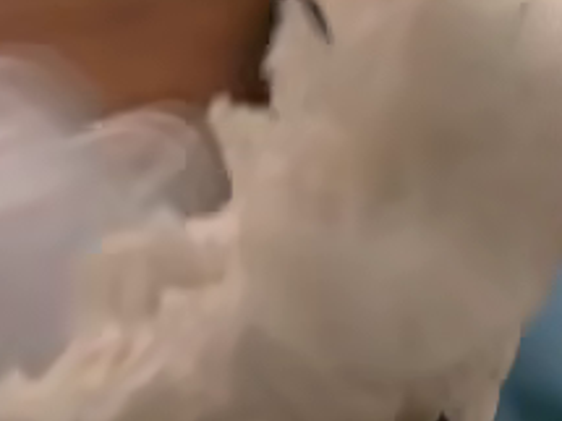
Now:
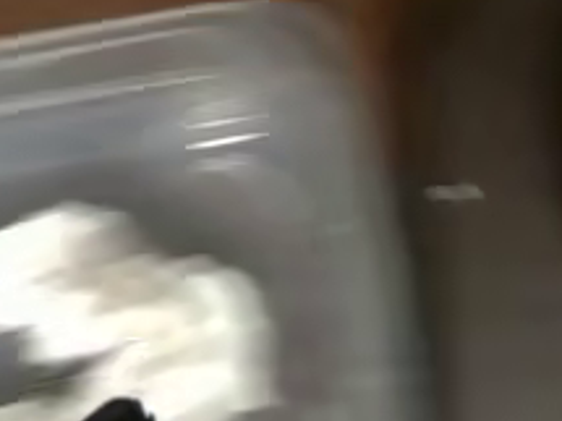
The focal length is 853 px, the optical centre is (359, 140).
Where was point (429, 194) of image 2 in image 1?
hidden
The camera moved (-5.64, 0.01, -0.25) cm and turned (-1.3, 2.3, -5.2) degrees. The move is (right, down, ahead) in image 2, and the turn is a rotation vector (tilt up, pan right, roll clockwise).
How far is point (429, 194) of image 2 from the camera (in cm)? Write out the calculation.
Match in image 1: hidden, so can't triangulate
Depth: about 26.0 cm
